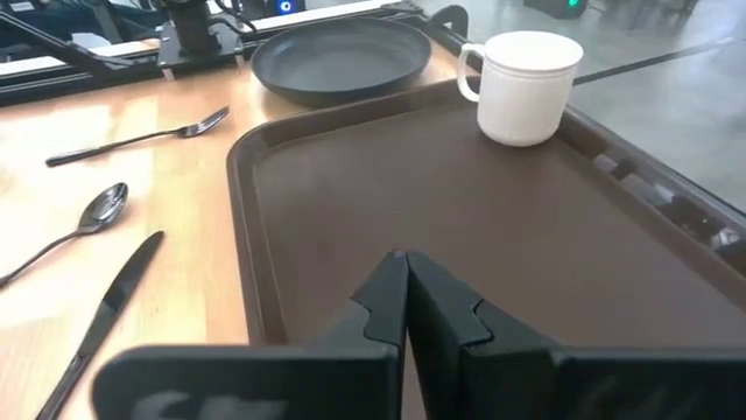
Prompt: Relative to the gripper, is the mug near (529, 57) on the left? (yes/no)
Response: No.

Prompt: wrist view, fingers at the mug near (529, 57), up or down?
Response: up

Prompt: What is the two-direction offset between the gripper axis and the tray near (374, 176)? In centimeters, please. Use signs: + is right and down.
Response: -0.9, 4.6

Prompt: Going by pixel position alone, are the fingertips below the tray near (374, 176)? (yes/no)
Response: Yes.

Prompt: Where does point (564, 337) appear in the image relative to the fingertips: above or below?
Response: Below.

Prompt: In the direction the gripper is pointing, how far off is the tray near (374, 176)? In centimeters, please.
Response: 26.5

